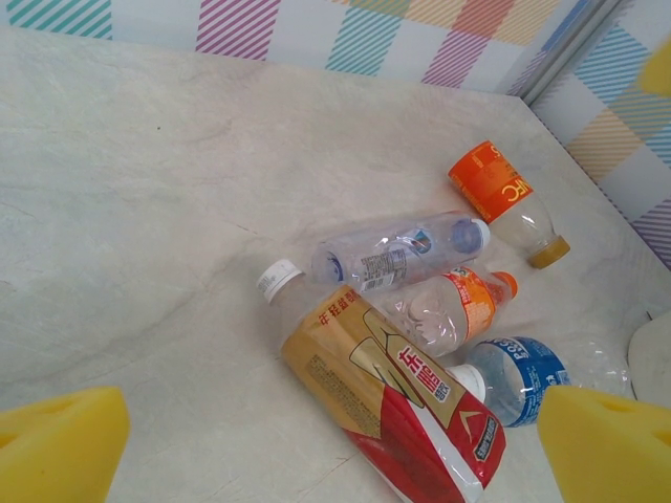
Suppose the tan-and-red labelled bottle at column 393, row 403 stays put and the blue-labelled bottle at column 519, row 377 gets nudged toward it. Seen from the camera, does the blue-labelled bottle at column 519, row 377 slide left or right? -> left
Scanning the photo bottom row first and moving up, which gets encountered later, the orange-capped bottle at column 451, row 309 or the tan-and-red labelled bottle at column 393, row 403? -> the orange-capped bottle
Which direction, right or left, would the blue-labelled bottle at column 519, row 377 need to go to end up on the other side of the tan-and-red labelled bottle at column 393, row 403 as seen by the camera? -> left
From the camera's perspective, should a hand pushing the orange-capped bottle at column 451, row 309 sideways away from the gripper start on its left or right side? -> left
